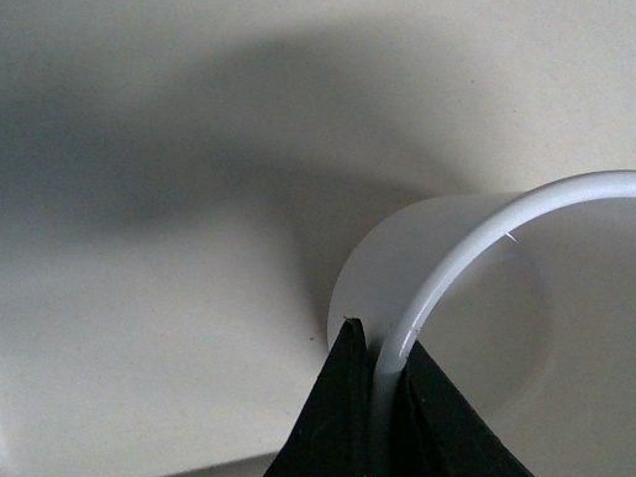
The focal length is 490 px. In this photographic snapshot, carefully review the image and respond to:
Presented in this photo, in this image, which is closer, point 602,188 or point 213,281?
point 602,188

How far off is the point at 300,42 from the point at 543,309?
12.4 cm

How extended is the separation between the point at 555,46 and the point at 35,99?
6.91 inches

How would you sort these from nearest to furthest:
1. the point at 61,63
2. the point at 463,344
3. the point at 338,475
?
the point at 338,475, the point at 61,63, the point at 463,344

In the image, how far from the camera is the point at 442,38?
165 millimetres

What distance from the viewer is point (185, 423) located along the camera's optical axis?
0.162 meters

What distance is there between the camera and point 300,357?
165 mm

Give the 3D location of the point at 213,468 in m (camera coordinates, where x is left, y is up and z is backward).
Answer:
(0.034, -0.075, -0.162)

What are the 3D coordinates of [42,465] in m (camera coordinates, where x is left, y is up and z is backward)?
(0.085, -0.070, -0.153)

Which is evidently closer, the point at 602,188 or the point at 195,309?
the point at 602,188

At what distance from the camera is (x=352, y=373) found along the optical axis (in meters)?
0.081

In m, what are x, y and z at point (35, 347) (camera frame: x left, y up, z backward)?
(0.088, -0.034, -0.154)

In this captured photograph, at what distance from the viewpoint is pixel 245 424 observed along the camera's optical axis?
164 mm

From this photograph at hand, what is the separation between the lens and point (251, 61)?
0.158 m

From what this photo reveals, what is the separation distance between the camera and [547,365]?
170 mm

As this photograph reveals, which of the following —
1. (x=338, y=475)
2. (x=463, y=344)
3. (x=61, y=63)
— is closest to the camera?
(x=338, y=475)

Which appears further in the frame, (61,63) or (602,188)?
(61,63)

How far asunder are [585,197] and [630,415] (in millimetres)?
85

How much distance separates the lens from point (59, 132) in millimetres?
154

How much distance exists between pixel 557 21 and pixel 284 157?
11.0 centimetres

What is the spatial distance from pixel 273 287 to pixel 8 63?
0.350ft

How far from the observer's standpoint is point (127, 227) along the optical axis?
158 millimetres

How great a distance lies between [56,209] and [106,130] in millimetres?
30
